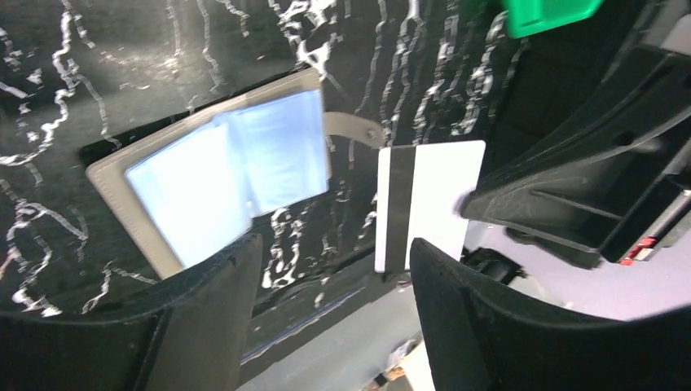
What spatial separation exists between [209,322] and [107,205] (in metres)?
0.163

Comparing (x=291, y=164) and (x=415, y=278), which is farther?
(x=291, y=164)

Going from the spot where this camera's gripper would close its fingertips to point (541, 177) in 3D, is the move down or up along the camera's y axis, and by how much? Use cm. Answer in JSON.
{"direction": "up", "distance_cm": 2.9}

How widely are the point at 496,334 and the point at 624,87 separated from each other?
0.177m

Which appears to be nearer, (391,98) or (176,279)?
(176,279)

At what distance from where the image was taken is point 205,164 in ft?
0.725

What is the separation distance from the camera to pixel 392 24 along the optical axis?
0.932ft

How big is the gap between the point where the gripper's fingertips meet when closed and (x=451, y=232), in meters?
0.089

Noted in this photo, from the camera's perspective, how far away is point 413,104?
36.2 cm

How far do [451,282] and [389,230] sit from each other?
0.350ft

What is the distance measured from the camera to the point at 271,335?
428 mm

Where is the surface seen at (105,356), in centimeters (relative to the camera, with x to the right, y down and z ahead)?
(-3.4, 2.3, 5.1)

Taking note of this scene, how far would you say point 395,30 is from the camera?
289 mm

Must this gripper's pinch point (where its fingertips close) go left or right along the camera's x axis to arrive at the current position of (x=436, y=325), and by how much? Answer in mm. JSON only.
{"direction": "right", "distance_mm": 32}

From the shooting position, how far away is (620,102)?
0.571ft

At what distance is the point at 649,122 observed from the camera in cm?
15.9

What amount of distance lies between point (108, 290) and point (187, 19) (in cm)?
18.6

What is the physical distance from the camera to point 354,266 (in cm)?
47.4

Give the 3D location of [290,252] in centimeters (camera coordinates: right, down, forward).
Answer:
(-4.9, 5.4, 35.8)

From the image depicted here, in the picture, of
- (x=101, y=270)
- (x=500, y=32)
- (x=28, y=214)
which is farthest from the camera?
(x=500, y=32)

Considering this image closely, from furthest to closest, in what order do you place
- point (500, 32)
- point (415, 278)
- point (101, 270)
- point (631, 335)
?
point (500, 32) > point (101, 270) > point (415, 278) > point (631, 335)

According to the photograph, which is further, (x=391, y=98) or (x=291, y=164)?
(x=391, y=98)

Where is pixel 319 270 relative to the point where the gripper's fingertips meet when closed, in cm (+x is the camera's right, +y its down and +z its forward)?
(-2.0, 6.6, 26.7)

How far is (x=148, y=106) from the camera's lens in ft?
0.643

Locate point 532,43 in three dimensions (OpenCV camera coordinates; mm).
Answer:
(251, -201, 452)

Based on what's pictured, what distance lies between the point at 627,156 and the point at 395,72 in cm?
19.4

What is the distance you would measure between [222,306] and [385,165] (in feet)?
0.344
